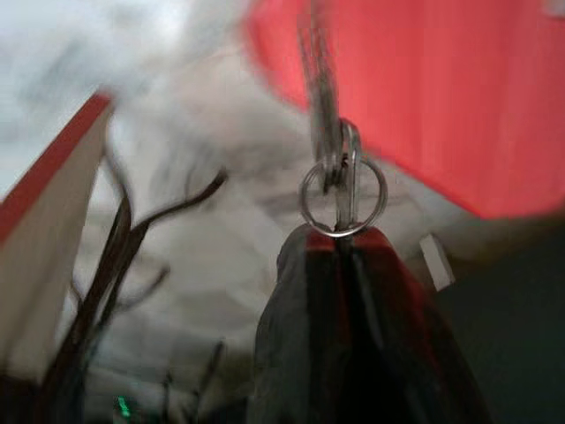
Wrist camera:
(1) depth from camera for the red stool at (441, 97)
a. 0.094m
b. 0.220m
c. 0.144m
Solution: b
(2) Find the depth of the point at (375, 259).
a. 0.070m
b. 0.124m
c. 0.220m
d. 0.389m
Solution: a
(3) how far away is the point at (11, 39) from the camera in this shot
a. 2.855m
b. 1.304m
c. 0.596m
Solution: c
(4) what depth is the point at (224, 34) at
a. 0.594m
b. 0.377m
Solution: a
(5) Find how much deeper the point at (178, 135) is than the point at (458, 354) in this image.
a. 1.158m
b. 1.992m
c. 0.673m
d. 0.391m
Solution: c
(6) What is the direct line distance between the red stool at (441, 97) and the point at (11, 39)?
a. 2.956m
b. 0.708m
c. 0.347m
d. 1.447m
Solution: b
